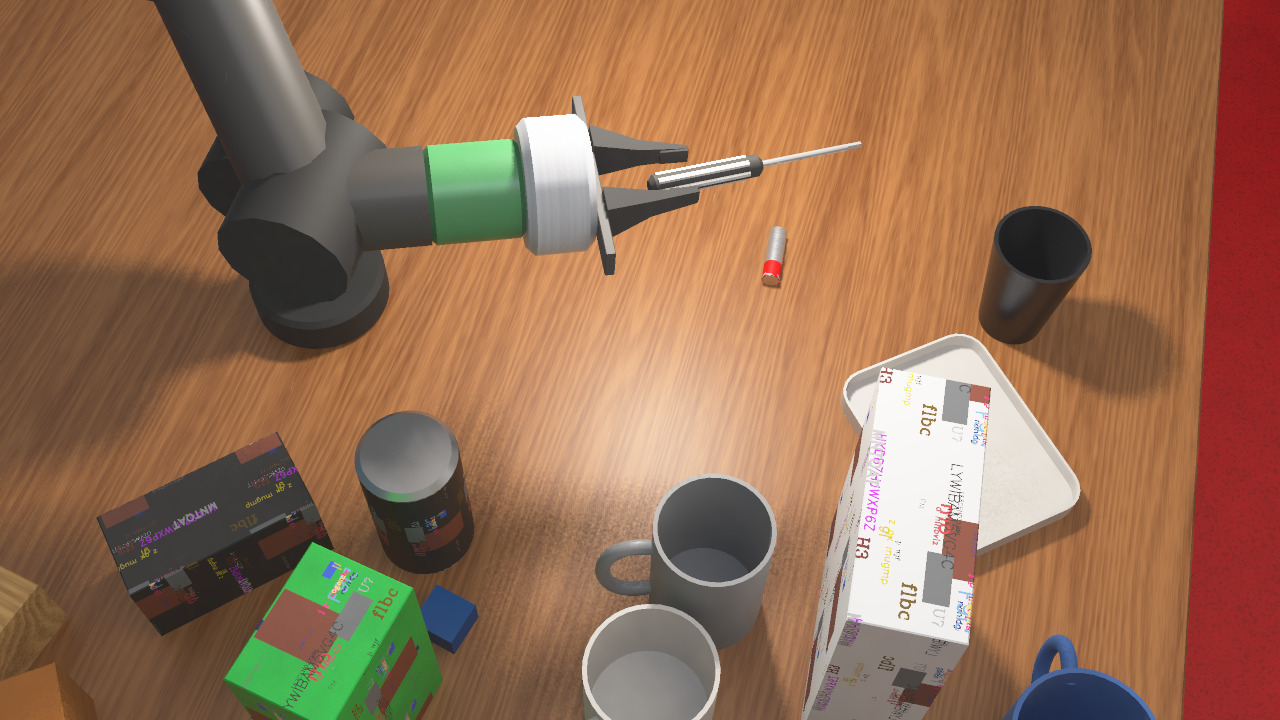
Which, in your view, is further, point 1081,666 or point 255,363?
point 255,363

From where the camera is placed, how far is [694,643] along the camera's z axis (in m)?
0.861

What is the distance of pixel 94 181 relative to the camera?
1121 mm

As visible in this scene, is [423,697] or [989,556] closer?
[423,697]

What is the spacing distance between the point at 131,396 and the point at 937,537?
62.0cm

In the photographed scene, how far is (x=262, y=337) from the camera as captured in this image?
104.1 cm

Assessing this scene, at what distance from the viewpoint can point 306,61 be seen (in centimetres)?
119.8

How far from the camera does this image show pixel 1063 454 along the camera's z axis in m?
0.998

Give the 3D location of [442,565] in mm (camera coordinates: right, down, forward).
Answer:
(-137, 142, 928)

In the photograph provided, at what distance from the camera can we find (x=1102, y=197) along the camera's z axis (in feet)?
3.705

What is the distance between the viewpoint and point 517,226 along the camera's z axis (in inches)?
31.57

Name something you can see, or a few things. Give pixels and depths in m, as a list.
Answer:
- box (901, 553): 0.712 m
- mug (705, 548): 0.948 m

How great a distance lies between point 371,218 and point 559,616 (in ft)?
1.026

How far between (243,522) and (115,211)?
1.196ft

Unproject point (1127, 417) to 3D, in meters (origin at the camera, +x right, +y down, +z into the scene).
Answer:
(0.369, 0.043, 1.016)

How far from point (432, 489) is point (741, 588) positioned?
0.202 m

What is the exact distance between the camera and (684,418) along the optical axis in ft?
3.309

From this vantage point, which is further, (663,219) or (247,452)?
(663,219)
